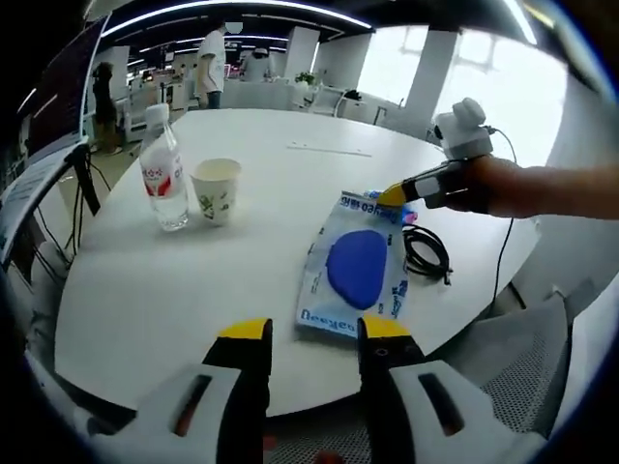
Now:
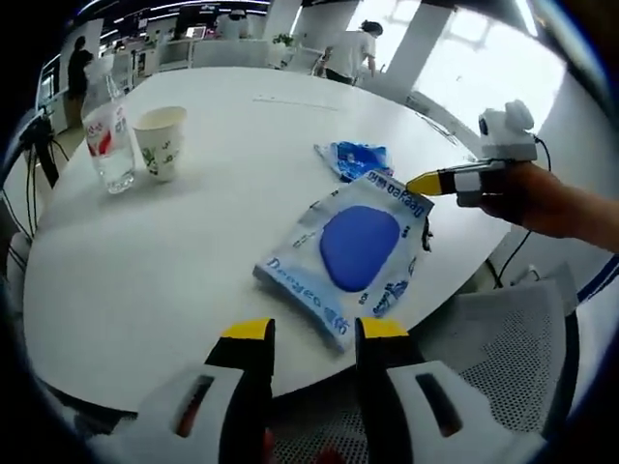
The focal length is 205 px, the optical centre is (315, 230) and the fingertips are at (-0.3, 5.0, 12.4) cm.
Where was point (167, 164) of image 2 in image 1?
[223, 211]
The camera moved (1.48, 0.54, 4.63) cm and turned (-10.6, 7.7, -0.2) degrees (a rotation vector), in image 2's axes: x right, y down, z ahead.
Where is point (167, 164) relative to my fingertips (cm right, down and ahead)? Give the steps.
Match in image 1: (223, 211)
Lens distortion: too large to triangulate
Depth ≈ 18.7 cm
Right of the camera ≈ -17.5 cm
Down from the camera ≈ -7.8 cm
Offset = (right, down, depth) - fingertips = (-17.5, -7.8, 18.7) - (-0.3, 5.0, 12.4) = (-17.2, -12.8, 6.3) cm
Between the fingers? no
